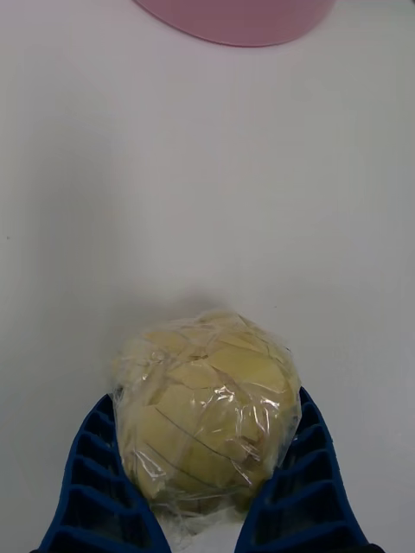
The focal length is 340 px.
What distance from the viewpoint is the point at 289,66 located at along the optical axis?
18.4cm

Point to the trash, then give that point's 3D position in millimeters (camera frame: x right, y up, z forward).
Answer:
(207, 402), at (0, -32, 87)

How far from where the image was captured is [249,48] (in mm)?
181

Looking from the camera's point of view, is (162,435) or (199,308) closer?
(162,435)

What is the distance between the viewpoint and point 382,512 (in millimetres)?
133

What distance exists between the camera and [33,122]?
0.481 ft

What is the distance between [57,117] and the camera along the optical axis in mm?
149

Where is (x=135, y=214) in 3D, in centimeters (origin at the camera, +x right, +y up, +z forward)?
(-3.0, 2.7, 14.6)

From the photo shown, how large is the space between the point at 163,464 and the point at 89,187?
0.367ft

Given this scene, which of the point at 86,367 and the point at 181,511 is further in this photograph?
the point at 86,367

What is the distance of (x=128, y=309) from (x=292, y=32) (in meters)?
0.170

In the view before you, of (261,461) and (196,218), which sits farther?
(196,218)

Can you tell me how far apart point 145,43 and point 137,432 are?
0.177 metres

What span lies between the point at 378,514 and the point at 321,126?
180mm

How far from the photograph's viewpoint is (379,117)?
7.46 inches

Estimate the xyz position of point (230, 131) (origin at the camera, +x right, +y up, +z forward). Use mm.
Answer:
(12, 72, 167)

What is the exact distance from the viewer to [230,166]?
16.2 centimetres

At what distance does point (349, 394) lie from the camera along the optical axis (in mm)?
144
